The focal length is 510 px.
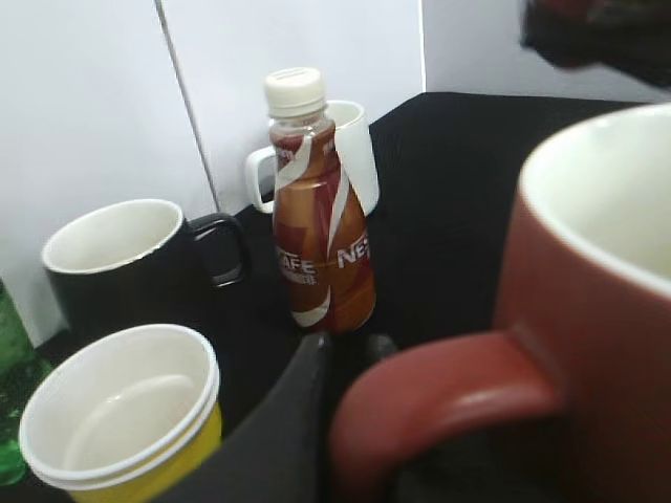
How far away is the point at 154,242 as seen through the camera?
33.5 cm

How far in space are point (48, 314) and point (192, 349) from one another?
200mm

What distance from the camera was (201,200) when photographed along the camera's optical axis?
0.458 m

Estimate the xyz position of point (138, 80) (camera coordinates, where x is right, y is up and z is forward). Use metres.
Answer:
(-0.148, 0.115, 0.390)

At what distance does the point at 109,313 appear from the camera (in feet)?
0.937

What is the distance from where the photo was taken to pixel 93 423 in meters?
0.221

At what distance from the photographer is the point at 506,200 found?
1.451 feet

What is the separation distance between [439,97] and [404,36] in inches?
3.64

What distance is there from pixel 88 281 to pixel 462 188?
32.3 centimetres

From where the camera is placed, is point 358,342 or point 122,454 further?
point 358,342

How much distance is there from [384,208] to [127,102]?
225mm

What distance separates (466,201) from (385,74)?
0.269 m

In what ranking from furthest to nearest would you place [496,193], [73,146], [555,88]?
[555,88], [496,193], [73,146]

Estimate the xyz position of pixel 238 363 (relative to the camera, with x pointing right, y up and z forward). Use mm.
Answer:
(-60, -80, 321)

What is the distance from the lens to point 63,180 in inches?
14.20

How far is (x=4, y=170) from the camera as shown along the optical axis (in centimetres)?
33.0

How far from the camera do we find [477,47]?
0.671 m

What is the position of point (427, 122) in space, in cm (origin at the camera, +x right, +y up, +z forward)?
(11.0, 13.4, 62.2)

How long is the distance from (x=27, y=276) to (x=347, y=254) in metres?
0.222

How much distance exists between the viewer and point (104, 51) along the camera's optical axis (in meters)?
0.366

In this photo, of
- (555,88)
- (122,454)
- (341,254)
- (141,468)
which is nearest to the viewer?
(141,468)

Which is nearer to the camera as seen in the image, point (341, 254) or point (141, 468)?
point (141, 468)

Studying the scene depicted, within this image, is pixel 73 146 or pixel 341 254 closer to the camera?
pixel 341 254
